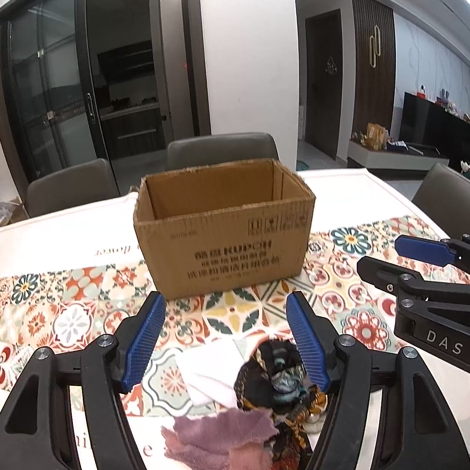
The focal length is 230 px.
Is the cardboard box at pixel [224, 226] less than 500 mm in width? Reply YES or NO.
YES
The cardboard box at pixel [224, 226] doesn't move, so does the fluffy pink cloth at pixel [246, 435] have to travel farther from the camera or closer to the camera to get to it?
farther
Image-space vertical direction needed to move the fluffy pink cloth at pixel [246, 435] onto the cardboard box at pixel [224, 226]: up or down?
up
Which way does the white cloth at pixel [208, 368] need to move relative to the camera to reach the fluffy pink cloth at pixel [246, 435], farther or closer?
closer
